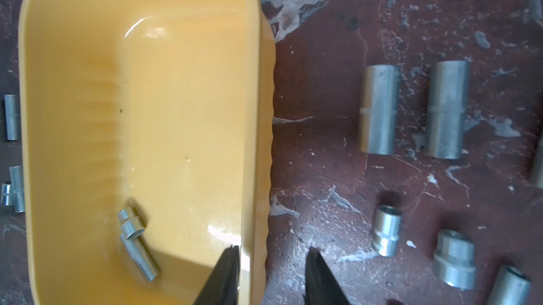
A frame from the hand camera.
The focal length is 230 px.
**How far forward, along the gripper's axis, is the thin socket at pixel <448, 84> from the tips of the jaws?**
5.6 centimeters

**In the wrist view, how should the gripper be shifted to sit in line with the thin socket at pixel <448, 84>?**
9.2 centimeters to the right, then 5.2 centimeters up

